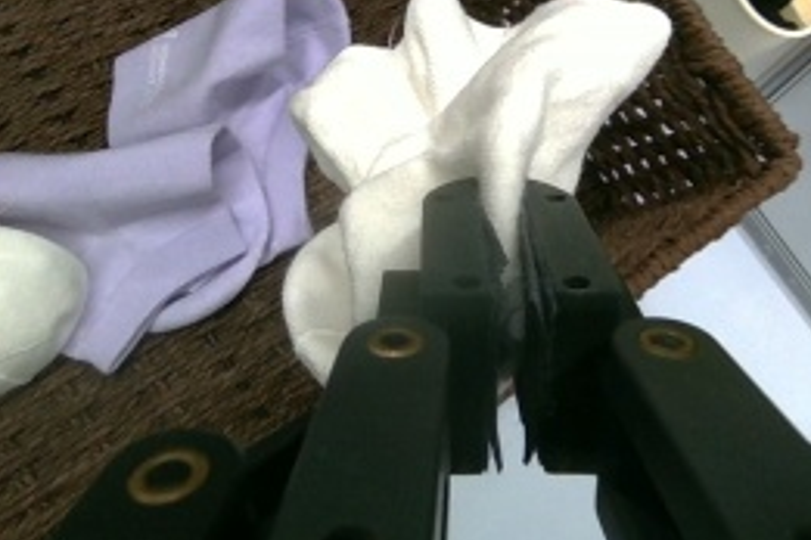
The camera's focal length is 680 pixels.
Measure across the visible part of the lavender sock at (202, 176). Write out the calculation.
True size: about 10.8 cm
Opposite edges: (128, 51), (257, 270)
Apparent size = sqrt((257 - 128)^2 + (270 - 51)^2) = 254 px
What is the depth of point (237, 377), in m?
0.27
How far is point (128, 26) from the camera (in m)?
0.29
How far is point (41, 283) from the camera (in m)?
0.23
